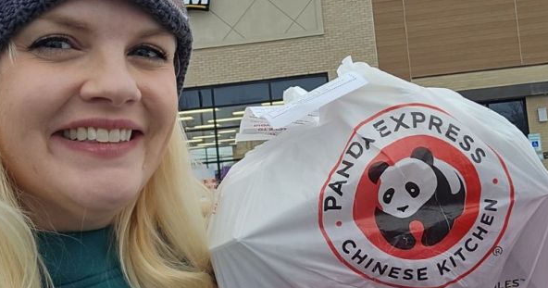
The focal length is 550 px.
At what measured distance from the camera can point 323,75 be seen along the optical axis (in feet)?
44.8

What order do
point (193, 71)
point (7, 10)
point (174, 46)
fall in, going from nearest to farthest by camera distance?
1. point (7, 10)
2. point (174, 46)
3. point (193, 71)

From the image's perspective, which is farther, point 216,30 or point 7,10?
point 216,30

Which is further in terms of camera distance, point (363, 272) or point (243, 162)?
point (243, 162)

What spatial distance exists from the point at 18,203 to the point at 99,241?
20cm

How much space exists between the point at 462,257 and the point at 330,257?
32 centimetres

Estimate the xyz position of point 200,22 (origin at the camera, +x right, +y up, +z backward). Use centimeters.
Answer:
(-183, 304, -1380)

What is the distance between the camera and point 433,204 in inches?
51.3

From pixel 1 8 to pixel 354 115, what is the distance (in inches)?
31.8

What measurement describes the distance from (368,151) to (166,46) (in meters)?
0.54

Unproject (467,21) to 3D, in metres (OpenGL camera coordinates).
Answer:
(4.72, 2.98, -13.13)

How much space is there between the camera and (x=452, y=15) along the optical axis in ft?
43.2

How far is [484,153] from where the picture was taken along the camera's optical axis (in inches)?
51.3

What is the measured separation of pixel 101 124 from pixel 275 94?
12.7 meters

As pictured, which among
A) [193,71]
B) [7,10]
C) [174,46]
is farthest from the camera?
[193,71]

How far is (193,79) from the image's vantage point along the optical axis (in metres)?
13.8

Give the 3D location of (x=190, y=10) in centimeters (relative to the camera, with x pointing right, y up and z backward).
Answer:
(-207, 331, -1369)

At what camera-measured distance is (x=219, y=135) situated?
1403 cm

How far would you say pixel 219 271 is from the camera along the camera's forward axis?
51.8 inches

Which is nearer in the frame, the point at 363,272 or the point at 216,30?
the point at 363,272

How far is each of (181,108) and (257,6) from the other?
3.20m

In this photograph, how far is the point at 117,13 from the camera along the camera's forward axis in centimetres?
116

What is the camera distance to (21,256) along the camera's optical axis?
113 cm
